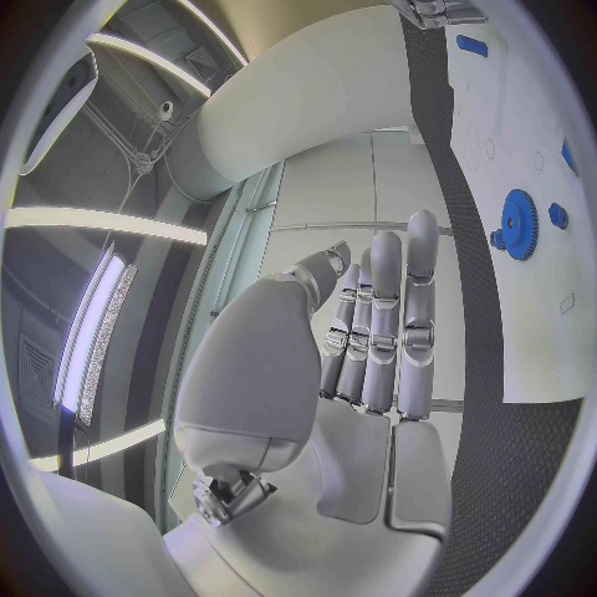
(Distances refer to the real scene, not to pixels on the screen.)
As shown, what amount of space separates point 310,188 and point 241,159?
67.4 centimetres

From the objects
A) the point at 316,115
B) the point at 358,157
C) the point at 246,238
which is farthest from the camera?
the point at 246,238

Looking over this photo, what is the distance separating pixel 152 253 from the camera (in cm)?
121.9

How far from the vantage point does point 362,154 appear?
1.286m

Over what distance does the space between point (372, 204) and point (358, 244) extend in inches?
12.03

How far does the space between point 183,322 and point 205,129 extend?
1360mm

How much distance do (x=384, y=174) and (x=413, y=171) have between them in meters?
0.254

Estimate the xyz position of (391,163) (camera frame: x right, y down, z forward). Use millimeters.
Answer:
(764, -935, 1152)

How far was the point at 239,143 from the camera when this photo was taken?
115.5 centimetres

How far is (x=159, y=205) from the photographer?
1257 millimetres

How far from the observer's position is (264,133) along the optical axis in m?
1.093

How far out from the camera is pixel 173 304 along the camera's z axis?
1.375 meters

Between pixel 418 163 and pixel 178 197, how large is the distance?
2369 millimetres

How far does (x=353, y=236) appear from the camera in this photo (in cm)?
109.6

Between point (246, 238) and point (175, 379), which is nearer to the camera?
point (175, 379)

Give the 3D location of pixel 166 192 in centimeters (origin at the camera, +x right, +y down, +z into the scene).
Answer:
(-142.9, -90.9, 130.5)

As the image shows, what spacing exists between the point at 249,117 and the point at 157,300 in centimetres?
148.7

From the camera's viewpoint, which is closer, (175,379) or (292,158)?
(175,379)

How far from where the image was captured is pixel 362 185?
3.904 feet

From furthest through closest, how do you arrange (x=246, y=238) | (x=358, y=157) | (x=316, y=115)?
(x=246, y=238), (x=358, y=157), (x=316, y=115)

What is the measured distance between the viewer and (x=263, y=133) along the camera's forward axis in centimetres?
109.1

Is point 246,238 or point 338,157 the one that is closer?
point 338,157

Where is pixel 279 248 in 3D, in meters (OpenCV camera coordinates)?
(-0.181, -0.331, 1.315)
